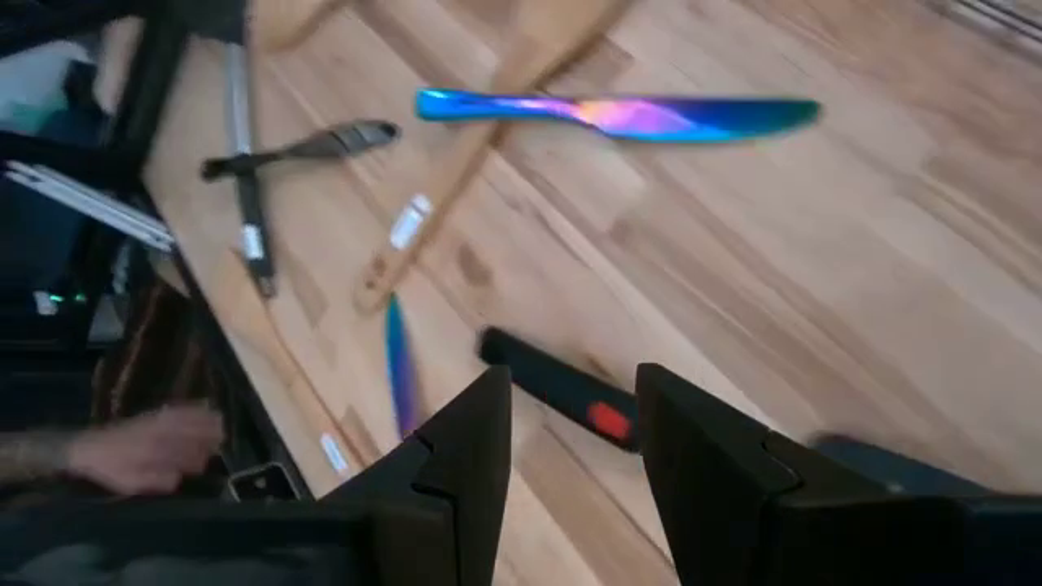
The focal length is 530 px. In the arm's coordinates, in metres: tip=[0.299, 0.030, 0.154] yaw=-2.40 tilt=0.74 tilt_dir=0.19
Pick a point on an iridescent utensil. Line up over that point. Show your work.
Iridescent utensil: at (648, 119)
Where the gripper would land: (773, 336)
Offset right in the picture ≈ -0.056 m
Offset up in the picture ≈ 0.107 m
Picture right, in the arm's axes = (cos(yaw), sin(yaw)) = (cos(-2.40), sin(-2.40)) = (-0.737, -0.675)
Picture up, in the arm's axes = (-sin(yaw), cos(yaw)) = (0.675, -0.737)
Move = offset right × picture right + offset up × picture up = -0.056 × (-0.737, -0.675) + 0.107 × (0.675, -0.737) = (0.113, -0.041) m
Goal = tip + move = (0.299, 0.030) + (0.113, -0.041) = (0.412, -0.011) m
Distance to move = √(0.113² + (-0.041)²) = 0.120 m
Lined up to begin with (within 0.02 m)? 0.120 ≥ 0.02, so no
